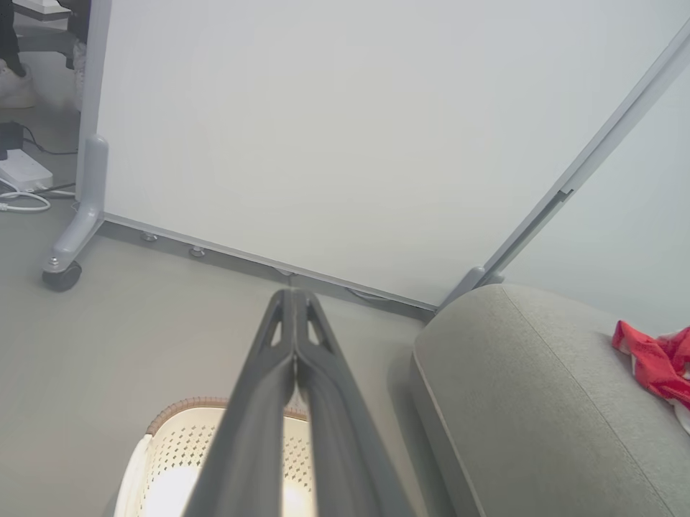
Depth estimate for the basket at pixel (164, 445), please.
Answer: 15.0 in
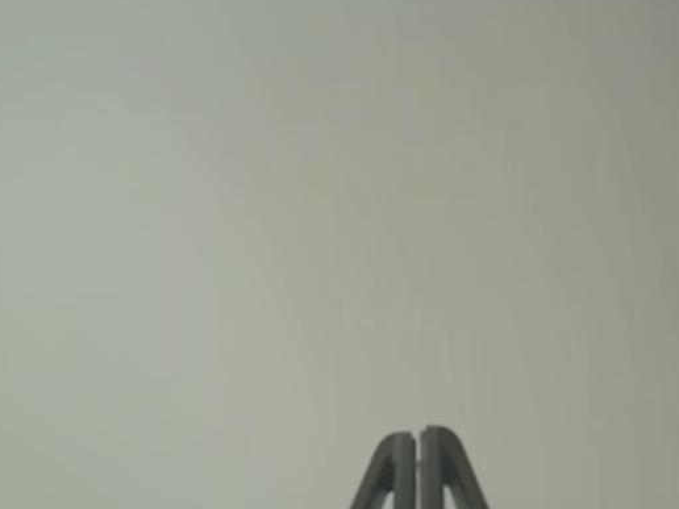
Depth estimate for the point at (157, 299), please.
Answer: 29.4 in
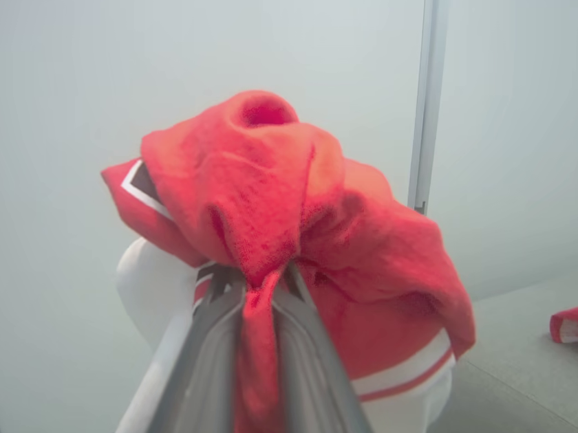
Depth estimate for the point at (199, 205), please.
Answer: 3.4 in
